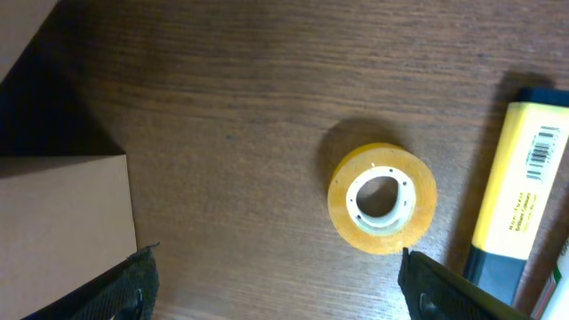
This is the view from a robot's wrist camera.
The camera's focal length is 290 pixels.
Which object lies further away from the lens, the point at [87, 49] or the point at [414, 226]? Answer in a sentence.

Seen from the camera, of the point at [87, 49] and the point at [414, 226] the further one is the point at [87, 49].

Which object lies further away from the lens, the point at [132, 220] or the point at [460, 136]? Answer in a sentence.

Seen from the camera, of the point at [132, 220] and the point at [460, 136] the further one is the point at [132, 220].

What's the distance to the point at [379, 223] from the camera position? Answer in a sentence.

Along the camera's viewing axis, the point at [379, 223] is 15.7 cm out.

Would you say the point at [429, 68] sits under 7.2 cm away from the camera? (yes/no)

No

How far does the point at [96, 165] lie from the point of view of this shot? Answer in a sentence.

From the viewpoint of this photo, the point at [96, 165] is 16.1 cm away.

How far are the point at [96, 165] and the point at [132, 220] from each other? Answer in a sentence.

The distance of the point at [96, 165] from the point at [132, 220] is about 4.9 cm.

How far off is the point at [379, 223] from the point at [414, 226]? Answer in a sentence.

The estimated distance from the point at [379, 223] to the point at [414, 226] is 1.8 cm.

